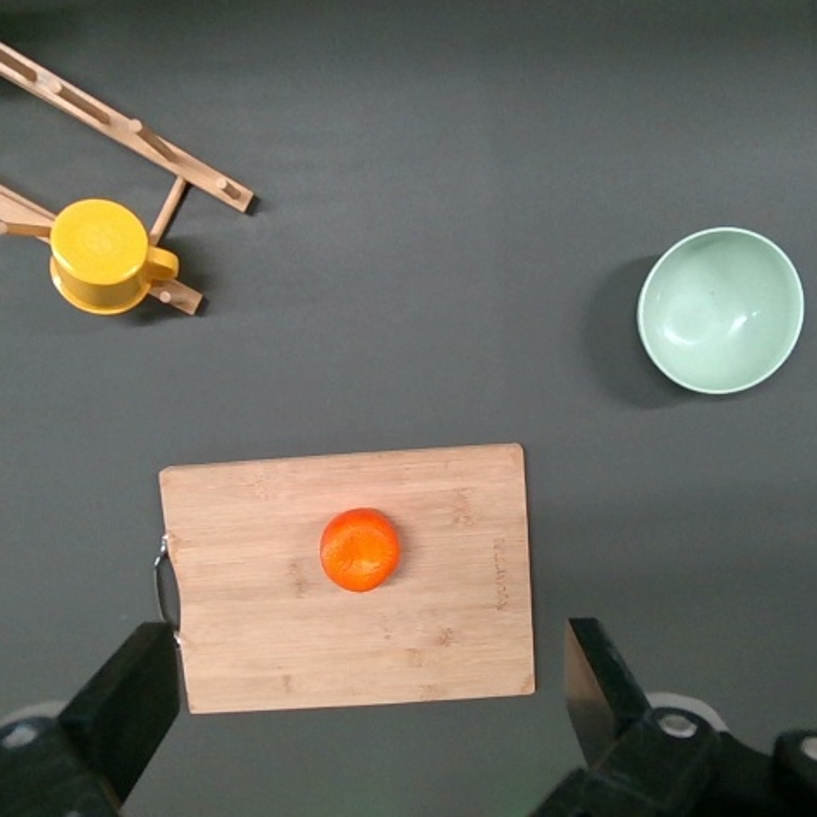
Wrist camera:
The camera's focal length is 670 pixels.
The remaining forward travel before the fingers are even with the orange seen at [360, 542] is 39.3 cm.
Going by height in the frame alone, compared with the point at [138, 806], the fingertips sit higher.
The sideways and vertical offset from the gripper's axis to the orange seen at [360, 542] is 3.8 cm to the left and 8.3 cm down.
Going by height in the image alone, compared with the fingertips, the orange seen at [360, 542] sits higher.
